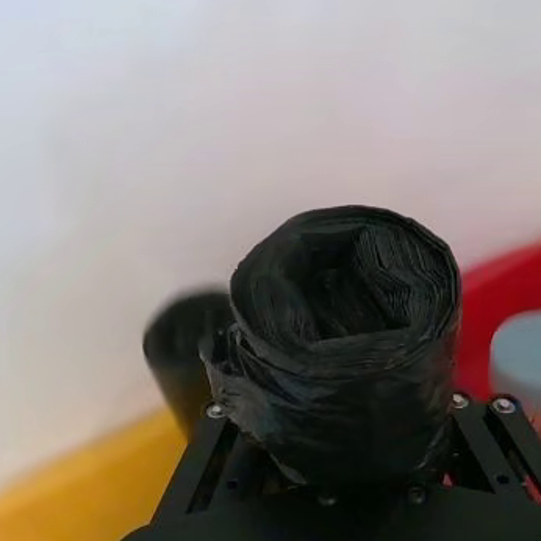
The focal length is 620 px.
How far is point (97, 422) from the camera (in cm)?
31.1
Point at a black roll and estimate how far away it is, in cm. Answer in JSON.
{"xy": [332, 365], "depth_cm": 10.8}
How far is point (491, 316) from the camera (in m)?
0.390
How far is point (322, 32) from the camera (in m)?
0.270
